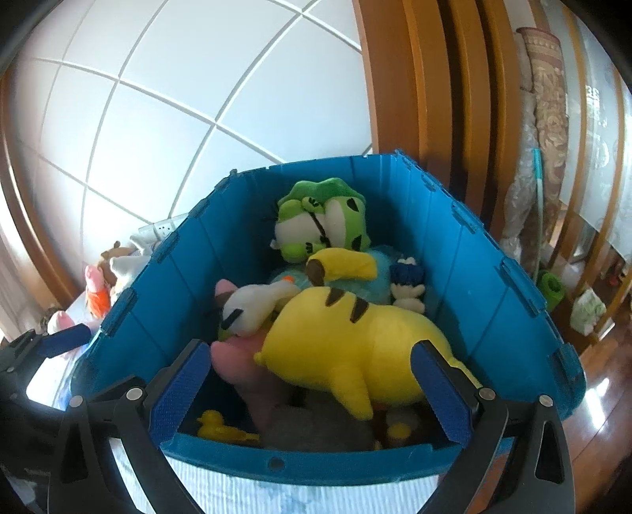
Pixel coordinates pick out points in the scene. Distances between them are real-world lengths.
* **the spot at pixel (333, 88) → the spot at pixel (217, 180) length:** 17.5 inches
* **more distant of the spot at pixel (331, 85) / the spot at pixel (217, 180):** the spot at pixel (217, 180)
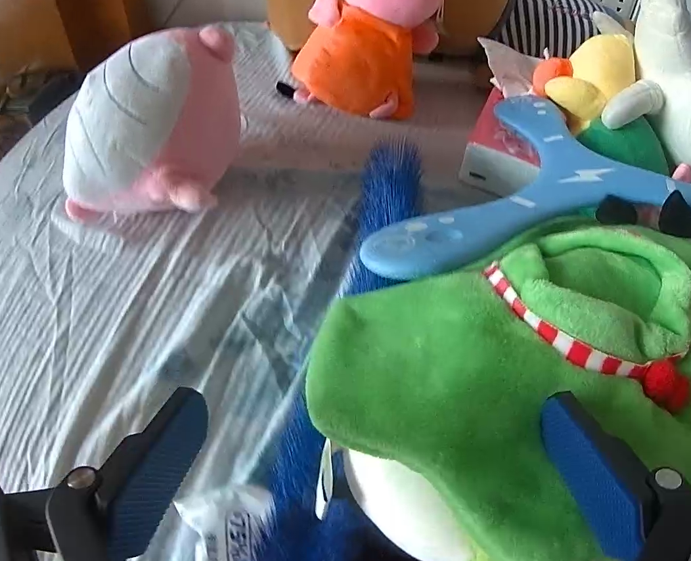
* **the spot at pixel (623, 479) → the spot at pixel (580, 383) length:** 2.0 inches
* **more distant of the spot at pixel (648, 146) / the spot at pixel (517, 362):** the spot at pixel (648, 146)
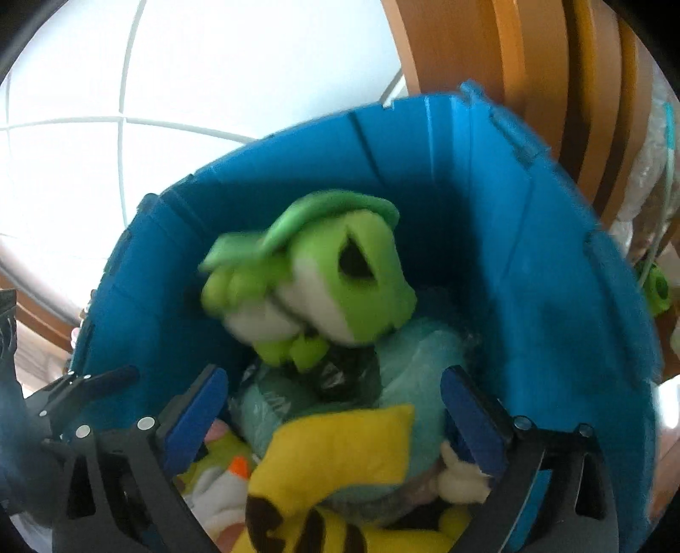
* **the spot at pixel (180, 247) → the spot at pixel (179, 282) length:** 1.9 inches
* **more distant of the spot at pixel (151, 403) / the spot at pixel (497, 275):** the spot at pixel (151, 403)
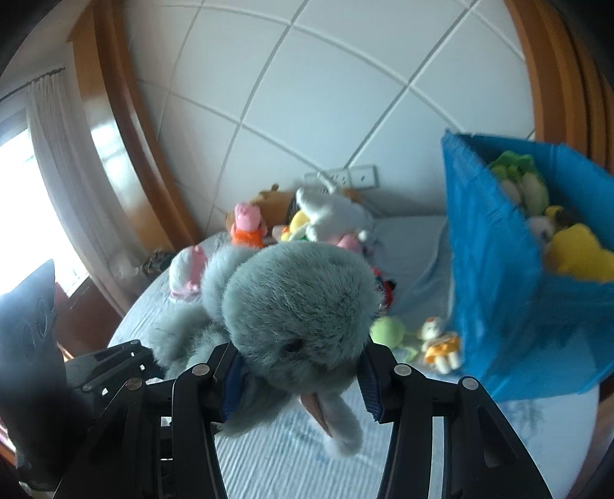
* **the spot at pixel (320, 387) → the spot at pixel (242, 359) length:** 1.4 inches
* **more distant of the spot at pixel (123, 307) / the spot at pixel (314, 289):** the spot at pixel (123, 307)
